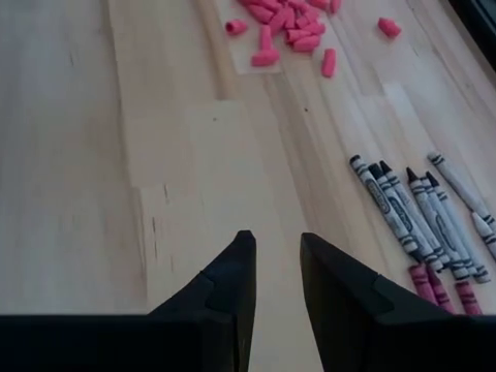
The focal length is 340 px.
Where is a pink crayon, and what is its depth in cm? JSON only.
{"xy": [416, 270], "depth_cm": 23.4}
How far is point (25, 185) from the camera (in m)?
0.20
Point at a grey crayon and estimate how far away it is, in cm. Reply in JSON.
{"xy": [481, 275], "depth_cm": 24.4}
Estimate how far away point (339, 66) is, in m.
0.31
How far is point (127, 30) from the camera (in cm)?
27.4
